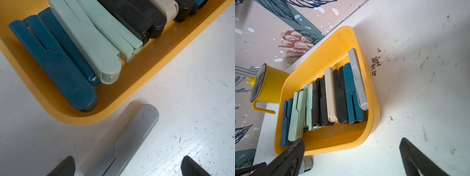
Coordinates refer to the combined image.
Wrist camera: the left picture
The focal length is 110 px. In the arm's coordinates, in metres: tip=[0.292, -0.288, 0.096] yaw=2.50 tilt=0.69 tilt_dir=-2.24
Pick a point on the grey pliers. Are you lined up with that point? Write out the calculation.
Grey pliers: at (124, 146)
Spot straight below the gripper: (126, 147)
Gap right in the image ≈ -0.003 m
Gap up in the image ≈ 0.001 m
Image right, in the arm's axes = (cos(yaw), sin(yaw)) = (cos(2.50), sin(2.50)) = (-0.801, 0.598)
Image up, in the arm's axes = (-sin(yaw), cos(yaw)) = (-0.598, -0.801)
Move = gap right × image right + gap up × image up = -0.003 × (-0.801, 0.598) + 0.001 × (-0.598, -0.801) = (0.002, -0.003) m
New position = tip + move = (0.292, -0.288) + (0.002, -0.003) = (0.294, -0.291) m
Length of the move = √(0.002² + (-0.003)²) = 0.004 m
Lined up (within 0.02 m)? 0.004 < 0.02, so yes
